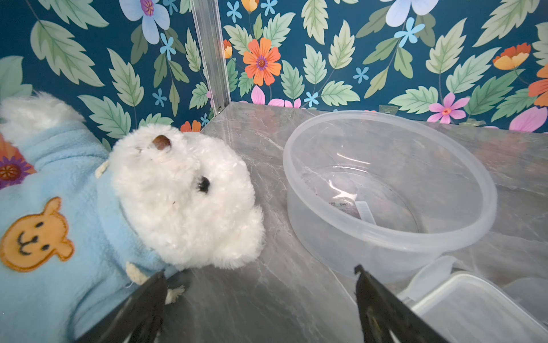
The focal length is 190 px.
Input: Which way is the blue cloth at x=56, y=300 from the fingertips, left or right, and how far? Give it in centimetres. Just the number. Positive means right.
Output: -12.3
